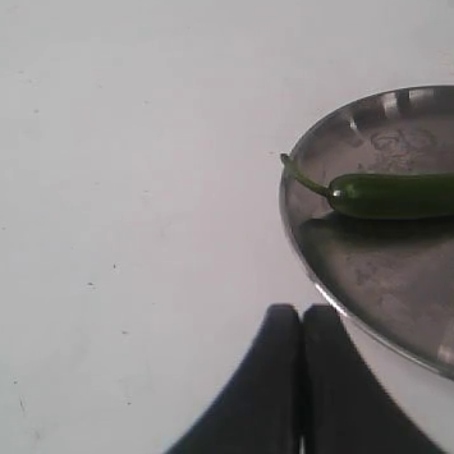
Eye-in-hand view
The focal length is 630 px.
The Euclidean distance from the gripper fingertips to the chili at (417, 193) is 248 mm.
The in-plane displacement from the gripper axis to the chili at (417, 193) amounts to 69 mm right and 59 mm down.
